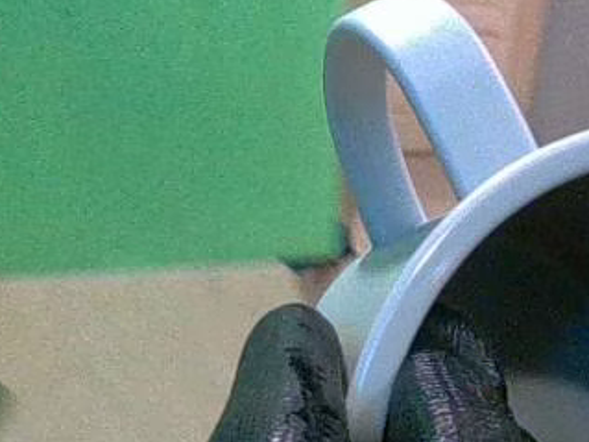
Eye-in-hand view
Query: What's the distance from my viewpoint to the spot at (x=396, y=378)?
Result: 3.0 in.
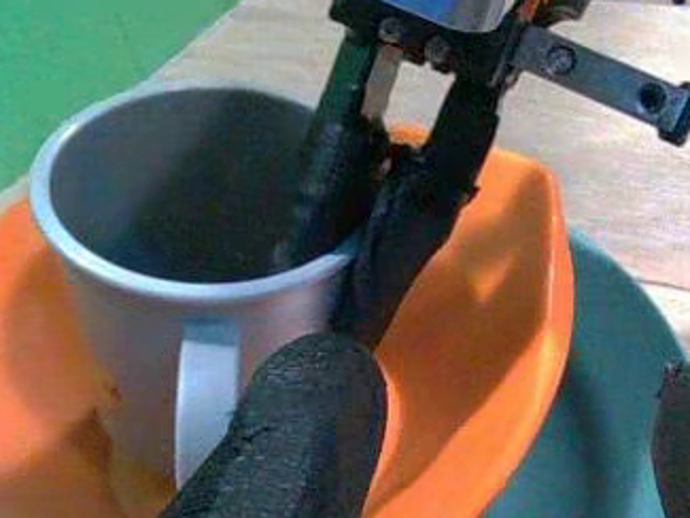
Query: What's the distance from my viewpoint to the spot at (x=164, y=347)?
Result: 7.3 in.
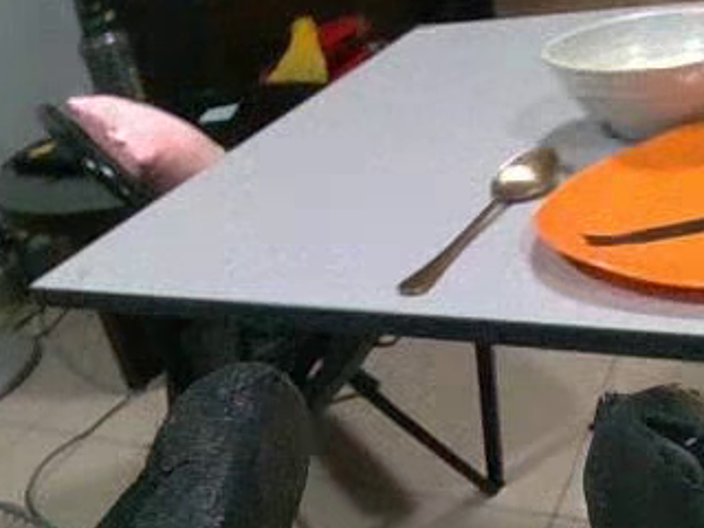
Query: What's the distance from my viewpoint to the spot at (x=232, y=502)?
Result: 2.7 in.
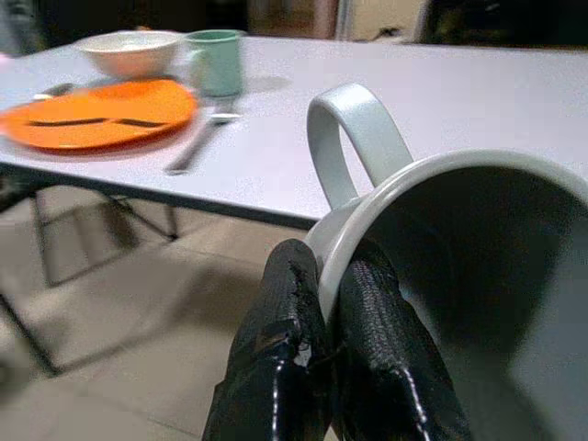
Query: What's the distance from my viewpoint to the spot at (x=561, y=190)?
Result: 3.1 in.
